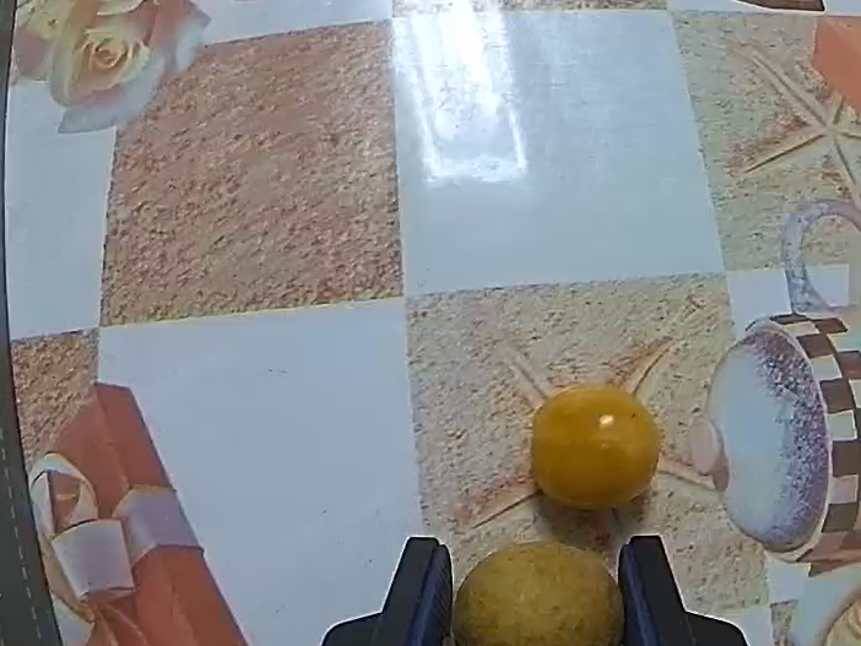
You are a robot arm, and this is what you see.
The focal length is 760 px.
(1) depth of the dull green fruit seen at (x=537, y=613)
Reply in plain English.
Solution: In camera coordinates, the dull green fruit seen at (x=537, y=613) has a depth of 10.3 cm.
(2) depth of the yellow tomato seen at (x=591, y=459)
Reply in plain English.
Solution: In camera coordinates, the yellow tomato seen at (x=591, y=459) has a depth of 12.2 cm.
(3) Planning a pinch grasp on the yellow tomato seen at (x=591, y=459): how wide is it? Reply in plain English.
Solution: The physical width of the yellow tomato seen at (x=591, y=459) comes out to 2.1 cm.
